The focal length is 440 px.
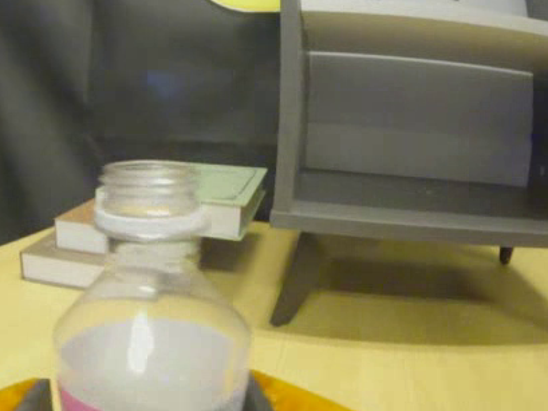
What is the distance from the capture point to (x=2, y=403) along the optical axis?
0.101 m

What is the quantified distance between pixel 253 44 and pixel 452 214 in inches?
21.27

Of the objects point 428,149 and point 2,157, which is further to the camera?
point 2,157

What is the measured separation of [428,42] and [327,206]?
25.3cm

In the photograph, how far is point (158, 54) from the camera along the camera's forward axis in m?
0.784

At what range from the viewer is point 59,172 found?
2.869ft

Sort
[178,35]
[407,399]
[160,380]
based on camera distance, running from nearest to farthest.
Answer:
[160,380]
[407,399]
[178,35]

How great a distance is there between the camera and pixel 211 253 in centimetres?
65.4

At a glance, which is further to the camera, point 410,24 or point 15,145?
point 15,145

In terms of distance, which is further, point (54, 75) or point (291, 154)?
point (54, 75)

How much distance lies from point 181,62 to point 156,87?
3.10 inches

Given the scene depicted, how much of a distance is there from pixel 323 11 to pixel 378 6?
0.051 m

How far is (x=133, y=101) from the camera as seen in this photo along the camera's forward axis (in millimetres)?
810

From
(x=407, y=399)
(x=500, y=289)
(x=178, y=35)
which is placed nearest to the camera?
(x=407, y=399)

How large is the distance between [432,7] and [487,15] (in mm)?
58

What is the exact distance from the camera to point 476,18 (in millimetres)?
330

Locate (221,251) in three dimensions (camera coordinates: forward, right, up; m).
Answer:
(0.673, -0.081, -0.082)

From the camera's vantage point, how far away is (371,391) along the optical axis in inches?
14.13

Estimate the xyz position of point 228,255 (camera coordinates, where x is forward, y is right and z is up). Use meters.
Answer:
(0.658, -0.068, -0.087)

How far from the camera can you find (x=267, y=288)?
559 mm

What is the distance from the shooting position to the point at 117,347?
0.321ft

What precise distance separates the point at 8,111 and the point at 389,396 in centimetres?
96.2

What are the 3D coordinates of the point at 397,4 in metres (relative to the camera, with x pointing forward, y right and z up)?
(0.335, 0.123, 0.194)
